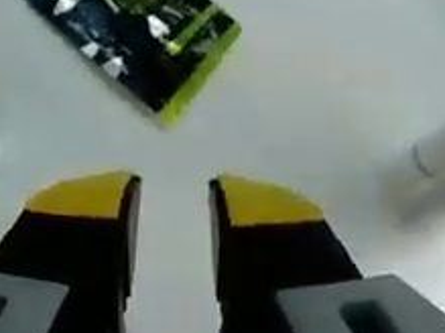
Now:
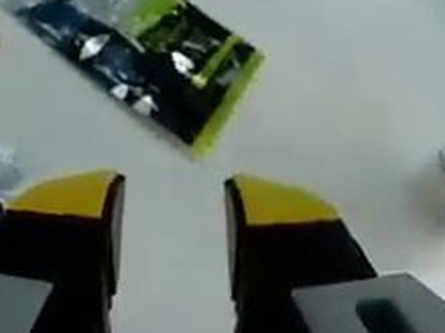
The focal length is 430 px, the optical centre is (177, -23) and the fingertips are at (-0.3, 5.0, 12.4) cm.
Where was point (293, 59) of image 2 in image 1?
[272, 35]
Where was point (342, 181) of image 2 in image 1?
[312, 165]
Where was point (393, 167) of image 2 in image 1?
[365, 155]
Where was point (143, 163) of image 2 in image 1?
[110, 129]
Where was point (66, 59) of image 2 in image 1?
[39, 13]
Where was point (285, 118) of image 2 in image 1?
[259, 93]
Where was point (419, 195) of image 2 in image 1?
[390, 188]
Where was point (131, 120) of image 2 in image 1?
[99, 81]
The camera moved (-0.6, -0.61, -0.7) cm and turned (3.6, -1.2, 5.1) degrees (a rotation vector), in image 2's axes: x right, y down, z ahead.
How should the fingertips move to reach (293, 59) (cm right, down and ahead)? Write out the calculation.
In image 1: (272, 35)
Lens distortion: small
With the camera's turn undone = (272, 35) rotated by (-3.6, 1.2, -5.1) degrees = (289, 54)
Parallax in y = 54 - 59 = -5 px, too small to triangulate
Estimated depth ≈ 34.2 cm
Right of the camera ≈ 9.6 cm
Down from the camera ≈ 6.8 cm
Offset = (right, down, depth) - fingertips = (9.6, 6.8, 34.2) - (-0.3, 5.0, 12.4) = (9.9, 1.8, 21.8) cm
Between the fingers? no
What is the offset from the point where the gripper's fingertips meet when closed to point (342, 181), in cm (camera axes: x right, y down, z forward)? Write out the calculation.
In image 1: (312, 165)
Lens distortion: too large to triangulate
Estimated depth ≈ 25.6 cm
Right of the camera ≈ 11.3 cm
Down from the camera ≈ 14.0 cm
Offset = (right, down, depth) - fingertips = (11.3, 14.0, 25.6) - (-0.3, 5.0, 12.4) = (11.6, 9.0, 13.2) cm
Between the fingers? no
